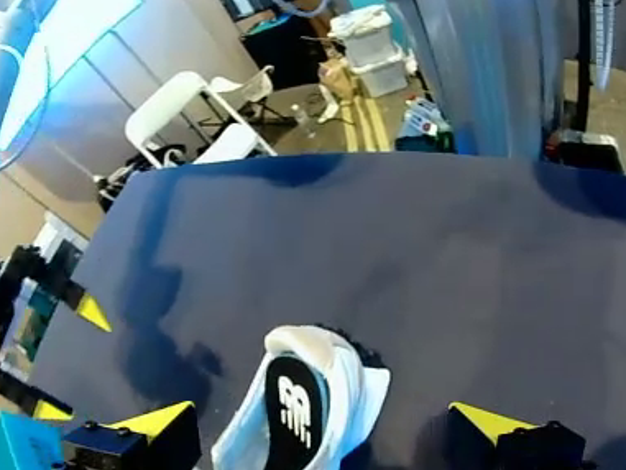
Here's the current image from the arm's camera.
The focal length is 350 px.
### What's the distance between point <171, 360> and point <520, 370>, in cm? Answer in a sentence.
They're about 43 centimeters apart.

### Need depth of point <171, 360> from the camera. (in cm) Tell me briefly.
Around 44 centimeters.

### For this image, determine the depth of point <432, 35>. (in cm) Tell me briefly.
About 59 centimeters.

### Is point <500, 357> less than 14 centimeters away from where the picture was taken? Reply YES or NO.
NO.

